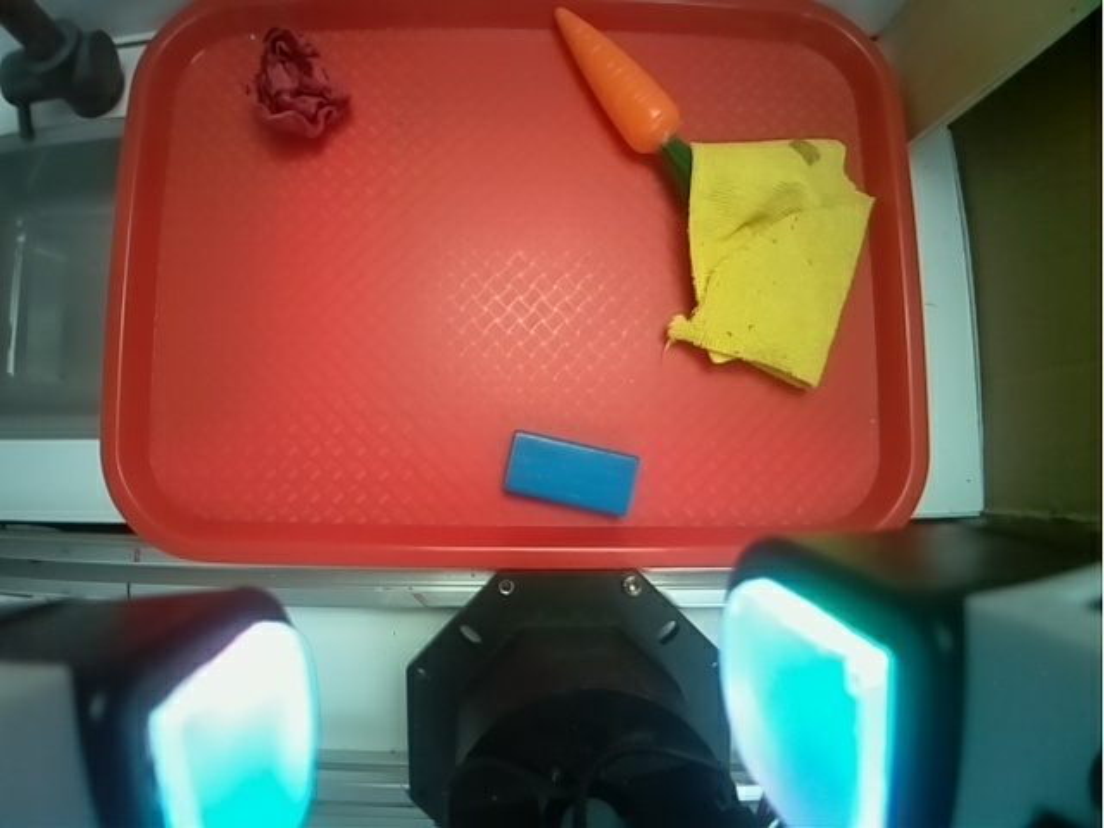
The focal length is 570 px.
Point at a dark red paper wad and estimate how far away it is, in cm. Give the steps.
Location: (297, 81)
Edge pixels: (262, 45), (323, 133)
Apparent span = sqrt((323 - 262)^2 + (133 - 45)^2) = 107 px
Actual span ≈ 4.9 cm
Distance = focal length * actual span / apparent span = 570 * 4.9 / 107 = 26.1 cm
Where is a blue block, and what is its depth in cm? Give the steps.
Location: (571, 473)
Edge pixels: (509, 460), (634, 488)
Apparent span = sqrt((634 - 509)^2 + (488 - 460)^2) = 128 px
Actual span ≈ 6.2 cm
Distance = focal length * actual span / apparent span = 570 * 6.2 / 128 = 27.6 cm
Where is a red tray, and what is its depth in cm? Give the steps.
Location: (345, 345)
Edge pixels: (111, 284), (918, 284)
Apparent span = 918 - 111 = 807 px
Actual span ≈ 41.9 cm
Distance = focal length * actual span / apparent span = 570 * 41.9 / 807 = 29.6 cm
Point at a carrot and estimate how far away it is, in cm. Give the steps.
Location: (616, 78)
Edge pixels: (592, 92), (632, 59)
Apparent span = sqrt((632 - 592)^2 + (92 - 59)^2) = 52 px
Actual span ≈ 2.5 cm
Distance = focal length * actual span / apparent span = 570 * 2.5 / 52 = 27.4 cm
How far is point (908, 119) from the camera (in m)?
0.30
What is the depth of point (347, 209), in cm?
29.1
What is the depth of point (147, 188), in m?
0.28
